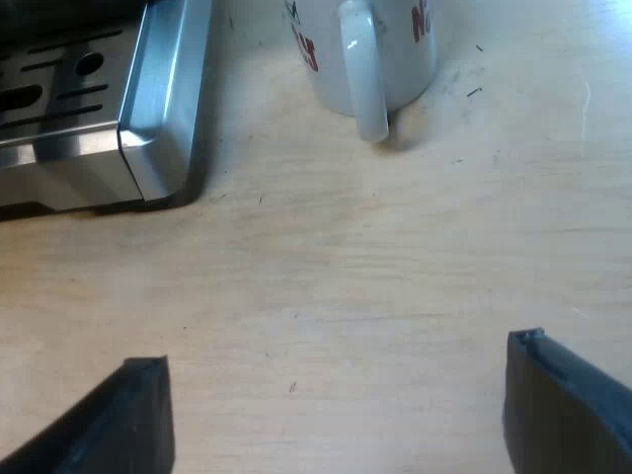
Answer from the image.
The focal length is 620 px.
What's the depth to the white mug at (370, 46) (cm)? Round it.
I'd say 30 centimeters.
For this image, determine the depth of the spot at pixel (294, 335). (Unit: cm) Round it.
Around 31 centimeters.
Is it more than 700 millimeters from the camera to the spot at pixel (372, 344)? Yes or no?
no
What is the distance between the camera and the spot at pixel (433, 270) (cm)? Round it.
It's roughly 31 centimeters from the lens.
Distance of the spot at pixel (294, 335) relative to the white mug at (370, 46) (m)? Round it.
Roughly 0.15 meters.
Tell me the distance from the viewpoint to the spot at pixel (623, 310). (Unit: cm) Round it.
It's 28 centimeters away.
